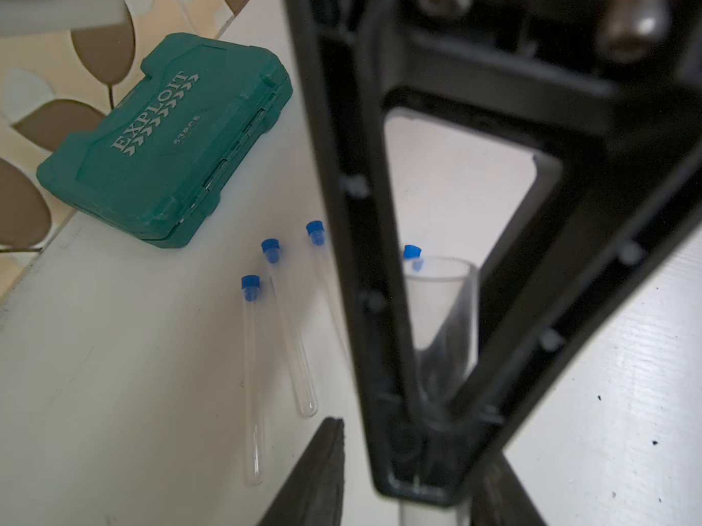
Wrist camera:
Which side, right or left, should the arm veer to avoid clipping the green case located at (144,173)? right
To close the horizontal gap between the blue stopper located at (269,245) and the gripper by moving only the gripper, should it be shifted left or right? left
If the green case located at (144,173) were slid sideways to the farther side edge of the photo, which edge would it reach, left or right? right
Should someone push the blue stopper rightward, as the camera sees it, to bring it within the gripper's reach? yes
